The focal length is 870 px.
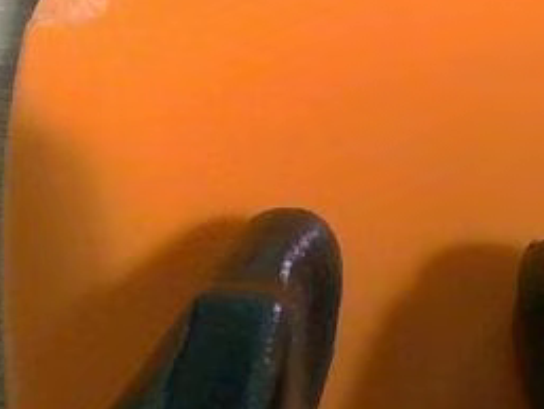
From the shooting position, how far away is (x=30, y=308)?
111 millimetres

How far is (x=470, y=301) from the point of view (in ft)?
0.343

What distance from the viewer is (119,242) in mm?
115

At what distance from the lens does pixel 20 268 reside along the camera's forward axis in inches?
4.53

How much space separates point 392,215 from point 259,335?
47 millimetres

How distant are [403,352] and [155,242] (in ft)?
0.115

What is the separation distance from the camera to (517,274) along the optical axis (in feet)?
0.333

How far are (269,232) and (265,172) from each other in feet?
0.086

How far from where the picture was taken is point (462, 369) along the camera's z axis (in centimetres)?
10.0

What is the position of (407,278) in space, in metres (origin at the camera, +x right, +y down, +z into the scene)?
(0.017, 0.009, 0.107)

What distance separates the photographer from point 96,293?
110 millimetres

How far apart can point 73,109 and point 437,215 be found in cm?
5.7

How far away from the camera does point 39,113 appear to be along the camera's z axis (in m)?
0.132

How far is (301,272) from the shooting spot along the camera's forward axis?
0.282 feet

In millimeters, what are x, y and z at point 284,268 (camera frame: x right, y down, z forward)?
(1, 6, 84)

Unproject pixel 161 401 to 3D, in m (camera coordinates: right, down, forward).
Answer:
(-0.008, 0.015, 0.066)

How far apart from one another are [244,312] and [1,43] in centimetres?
10.3

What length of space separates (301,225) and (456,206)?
27 mm
